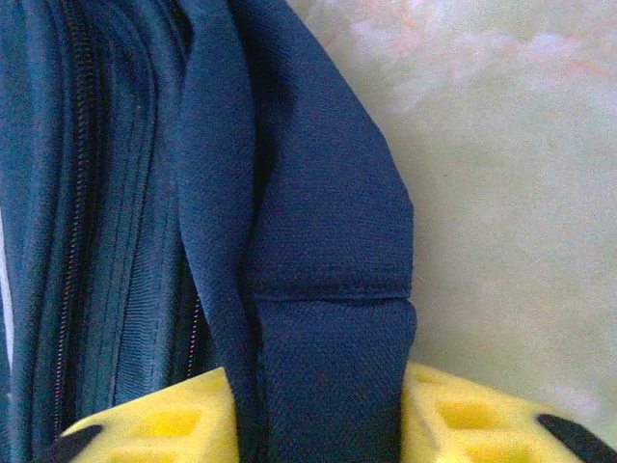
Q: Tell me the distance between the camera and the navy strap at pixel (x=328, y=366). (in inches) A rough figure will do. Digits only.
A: 3
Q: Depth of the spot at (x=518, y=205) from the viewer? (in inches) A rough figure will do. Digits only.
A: 3
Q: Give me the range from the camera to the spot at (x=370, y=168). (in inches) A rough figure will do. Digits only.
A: 3
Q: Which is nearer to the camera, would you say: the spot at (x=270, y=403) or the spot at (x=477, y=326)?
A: spot at (x=270, y=403)
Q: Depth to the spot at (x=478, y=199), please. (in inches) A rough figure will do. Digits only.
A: 4
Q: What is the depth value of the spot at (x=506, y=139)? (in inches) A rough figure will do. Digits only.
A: 3
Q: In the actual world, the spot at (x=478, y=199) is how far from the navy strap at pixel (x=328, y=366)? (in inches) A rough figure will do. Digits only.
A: 2
